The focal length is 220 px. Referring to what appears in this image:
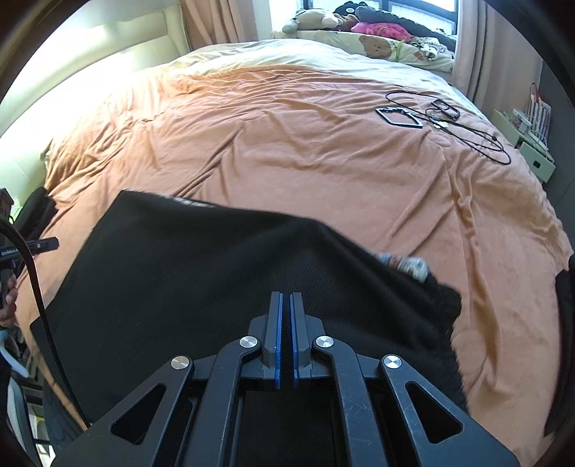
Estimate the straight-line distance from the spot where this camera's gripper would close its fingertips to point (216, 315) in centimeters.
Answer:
6.7

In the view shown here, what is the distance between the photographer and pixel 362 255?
172 mm

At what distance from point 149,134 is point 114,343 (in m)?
0.566

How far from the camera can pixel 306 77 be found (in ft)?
1.671

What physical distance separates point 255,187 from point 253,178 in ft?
0.071

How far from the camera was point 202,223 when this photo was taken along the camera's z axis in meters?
0.213

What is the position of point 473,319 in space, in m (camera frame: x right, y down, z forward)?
(0.256, 0.101, 0.216)

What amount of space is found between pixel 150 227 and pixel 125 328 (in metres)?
0.110

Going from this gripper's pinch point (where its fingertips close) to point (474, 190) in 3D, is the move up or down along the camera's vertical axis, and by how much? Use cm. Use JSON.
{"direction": "up", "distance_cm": 11.6}

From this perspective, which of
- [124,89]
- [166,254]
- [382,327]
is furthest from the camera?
[124,89]

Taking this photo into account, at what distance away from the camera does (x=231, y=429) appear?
4.5 centimetres

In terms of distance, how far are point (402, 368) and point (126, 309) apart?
0.230 meters

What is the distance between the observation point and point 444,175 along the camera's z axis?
26.7cm

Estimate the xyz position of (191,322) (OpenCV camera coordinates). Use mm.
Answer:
(-77, 64, 168)

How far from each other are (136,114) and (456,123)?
90.8 cm

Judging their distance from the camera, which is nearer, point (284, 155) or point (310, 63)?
point (284, 155)

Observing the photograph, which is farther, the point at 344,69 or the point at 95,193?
the point at 344,69

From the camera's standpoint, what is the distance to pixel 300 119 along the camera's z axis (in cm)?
38.1

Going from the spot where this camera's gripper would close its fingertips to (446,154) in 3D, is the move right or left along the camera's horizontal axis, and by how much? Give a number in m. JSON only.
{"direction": "right", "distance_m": 0.266}

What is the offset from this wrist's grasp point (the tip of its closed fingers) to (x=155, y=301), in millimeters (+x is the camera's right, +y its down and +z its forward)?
(-121, 16, 53)

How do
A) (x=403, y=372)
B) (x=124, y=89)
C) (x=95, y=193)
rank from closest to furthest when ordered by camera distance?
(x=403, y=372) → (x=95, y=193) → (x=124, y=89)

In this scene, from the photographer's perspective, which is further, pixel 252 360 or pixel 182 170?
pixel 182 170

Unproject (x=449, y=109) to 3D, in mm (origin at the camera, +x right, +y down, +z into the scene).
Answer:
(442, -365, 404)

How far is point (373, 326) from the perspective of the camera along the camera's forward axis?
0.149m

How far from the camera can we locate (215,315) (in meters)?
0.165

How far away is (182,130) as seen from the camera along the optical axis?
476 millimetres

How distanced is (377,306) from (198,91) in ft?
2.614
